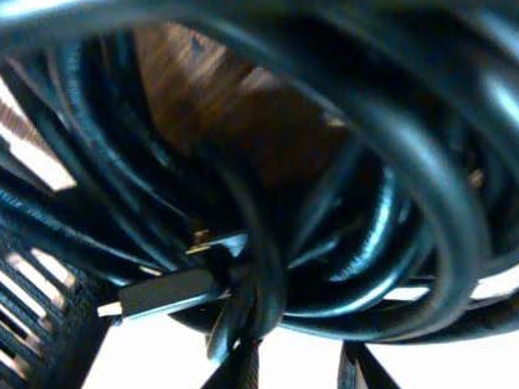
Q: my fingertips and the small plug @ 159,295: how far apart?
A: 38 mm.
